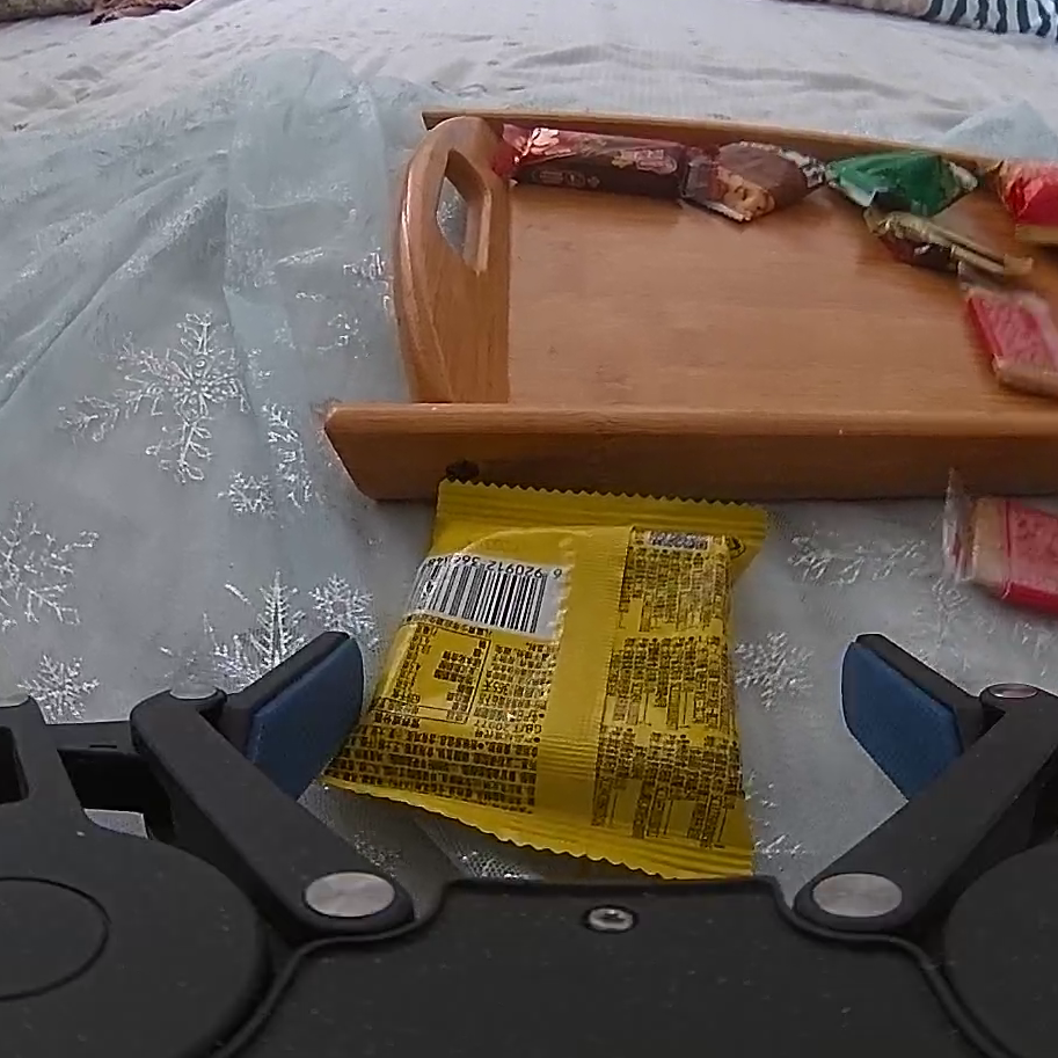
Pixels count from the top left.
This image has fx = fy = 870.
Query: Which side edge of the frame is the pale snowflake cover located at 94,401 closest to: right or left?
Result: left
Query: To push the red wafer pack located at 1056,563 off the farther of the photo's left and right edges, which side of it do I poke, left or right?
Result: right
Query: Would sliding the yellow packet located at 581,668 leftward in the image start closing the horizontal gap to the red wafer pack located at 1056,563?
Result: no
